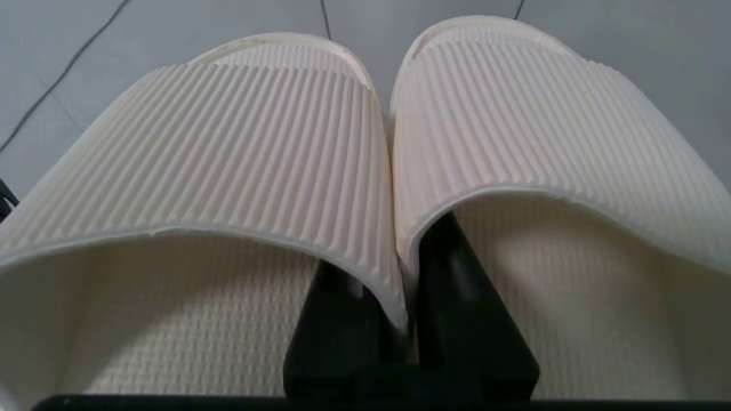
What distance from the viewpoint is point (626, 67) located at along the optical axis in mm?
355

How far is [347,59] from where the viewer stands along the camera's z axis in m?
0.166
